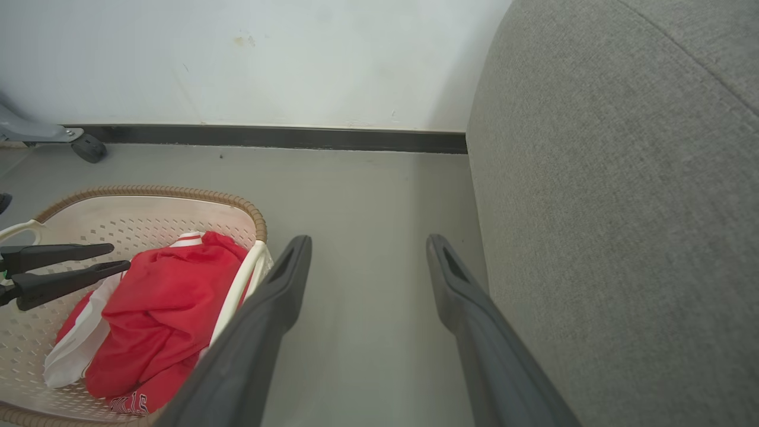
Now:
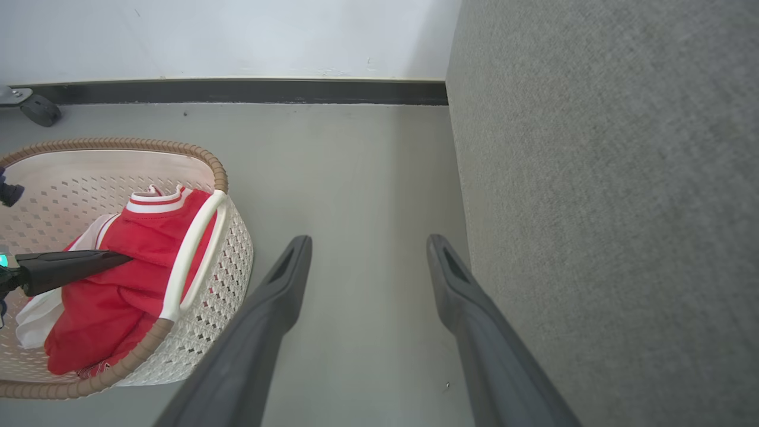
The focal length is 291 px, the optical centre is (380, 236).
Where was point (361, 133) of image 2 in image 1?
[384, 179]
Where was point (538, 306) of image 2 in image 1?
[562, 374]
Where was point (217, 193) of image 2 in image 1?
[258, 244]
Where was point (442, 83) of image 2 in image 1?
[462, 134]
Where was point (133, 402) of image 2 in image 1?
out of view
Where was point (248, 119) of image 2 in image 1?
[279, 163]
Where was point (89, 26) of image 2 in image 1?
[140, 77]
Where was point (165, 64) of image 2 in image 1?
[207, 112]
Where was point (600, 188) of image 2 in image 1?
[618, 277]
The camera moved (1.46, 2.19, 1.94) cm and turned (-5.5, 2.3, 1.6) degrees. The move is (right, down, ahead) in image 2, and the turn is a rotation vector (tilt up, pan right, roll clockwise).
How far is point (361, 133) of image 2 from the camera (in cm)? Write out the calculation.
Match in image 1: (384, 179)
Lens distortion: small
Corrected for the turn = (384, 179) rotated by (5.5, -2.3, -1.6) degrees = (370, 149)
Shift in y = 149 - 133 = 16 px
Pixels from centre = 149 - 236 = -87 px
Depth = (focal length * move down - pixels from centre * move ahead) / shift = (291 * 2.19 - (-87) * 1.94) / 16 = (637.29 - (-168.78)) / 16 = 806.07 / 16 = 50.4 cm
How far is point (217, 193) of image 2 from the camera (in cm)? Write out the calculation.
Match in image 1: (258, 244)
Lens distortion: small
Corrected for the turn = (258, 244) rotated by (5.5, -2.3, -1.6) degrees = (244, 220)
Shift in x = 244 - 217 = 27 px
Pixels from centre = 244 - 380 = -136 px
Depth = (focal length * move right - pixels from centre * move ahead) / shift = (291 * 1.46 - (-136) * 1.94) / 27 = (424.86 - (-263.84)) / 27 = 688.7 / 27 = 25.5 cm
